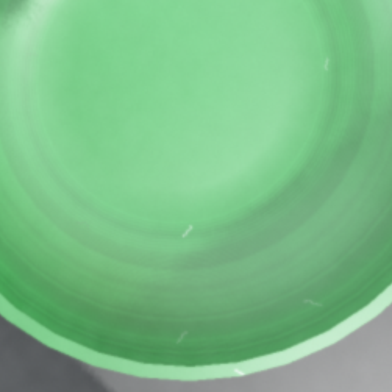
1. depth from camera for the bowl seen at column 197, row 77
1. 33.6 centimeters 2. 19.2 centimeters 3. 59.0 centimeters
2.
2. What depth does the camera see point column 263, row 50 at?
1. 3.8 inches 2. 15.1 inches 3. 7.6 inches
3.
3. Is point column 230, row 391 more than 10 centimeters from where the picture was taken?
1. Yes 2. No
1.
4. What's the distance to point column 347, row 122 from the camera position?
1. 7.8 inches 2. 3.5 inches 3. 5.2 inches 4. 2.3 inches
1.
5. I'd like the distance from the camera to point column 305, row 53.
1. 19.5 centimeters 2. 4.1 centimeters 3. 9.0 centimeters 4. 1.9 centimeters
1.
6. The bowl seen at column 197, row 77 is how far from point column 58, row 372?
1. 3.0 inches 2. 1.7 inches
1.
